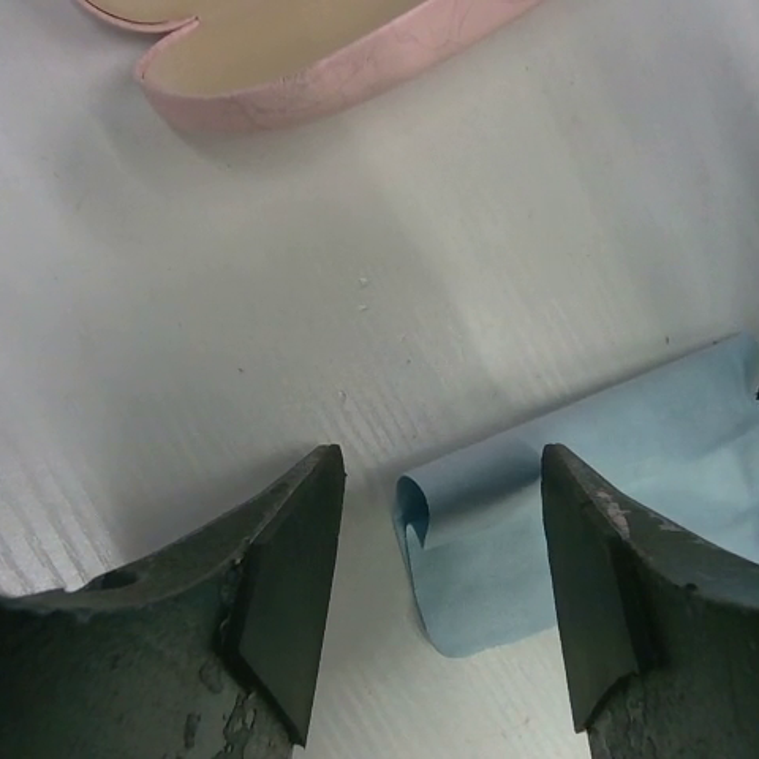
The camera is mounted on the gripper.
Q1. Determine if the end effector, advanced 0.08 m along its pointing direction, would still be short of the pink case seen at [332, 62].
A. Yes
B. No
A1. B.

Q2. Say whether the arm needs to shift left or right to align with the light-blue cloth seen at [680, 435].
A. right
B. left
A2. A.

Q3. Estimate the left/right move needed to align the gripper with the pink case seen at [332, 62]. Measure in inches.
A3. left by 0.7 in

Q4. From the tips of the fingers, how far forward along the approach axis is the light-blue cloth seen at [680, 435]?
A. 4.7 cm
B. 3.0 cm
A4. B.

